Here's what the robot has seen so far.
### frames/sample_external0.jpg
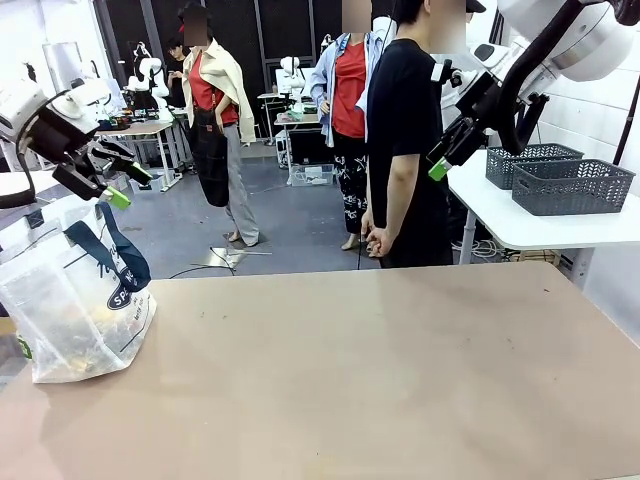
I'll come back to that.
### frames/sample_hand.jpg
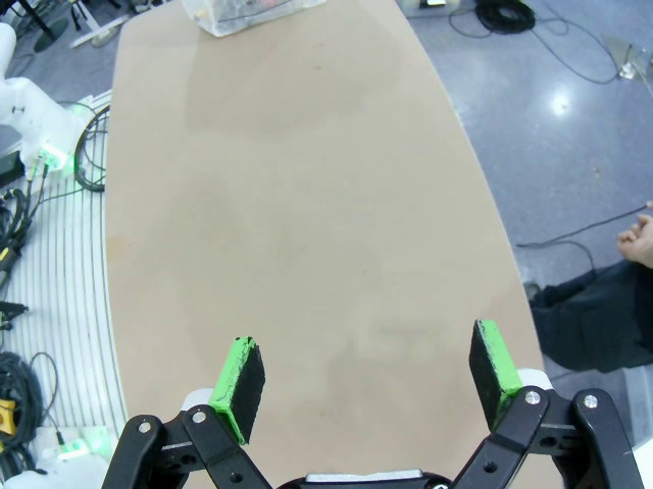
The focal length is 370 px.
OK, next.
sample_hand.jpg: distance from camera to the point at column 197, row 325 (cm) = 47.5
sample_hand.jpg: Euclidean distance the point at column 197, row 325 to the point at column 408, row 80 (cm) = 52.4
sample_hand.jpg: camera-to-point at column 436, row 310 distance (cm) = 47.6
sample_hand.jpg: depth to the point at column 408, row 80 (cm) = 59.5
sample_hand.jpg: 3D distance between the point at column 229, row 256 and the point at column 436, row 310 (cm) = 29.2
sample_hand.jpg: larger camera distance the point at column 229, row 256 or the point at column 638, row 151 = point at column 638, row 151
